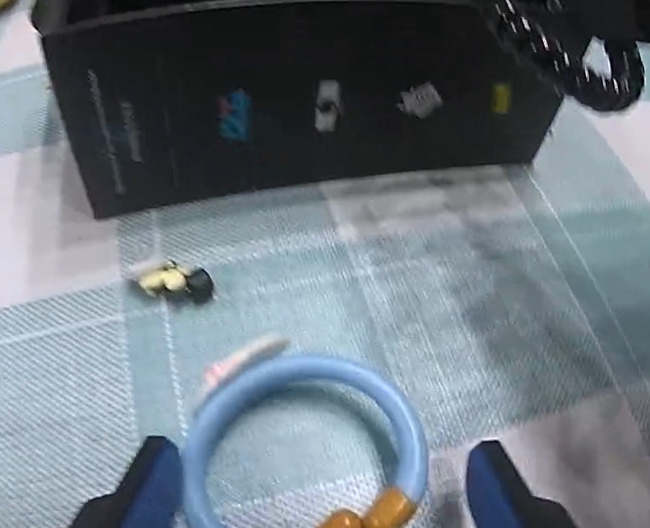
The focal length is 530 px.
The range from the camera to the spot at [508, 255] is 18 cm.
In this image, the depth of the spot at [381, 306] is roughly 16 cm.
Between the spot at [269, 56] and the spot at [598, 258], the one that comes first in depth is the spot at [269, 56].
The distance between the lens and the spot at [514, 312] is 16 cm.
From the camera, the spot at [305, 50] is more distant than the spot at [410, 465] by 2 cm.
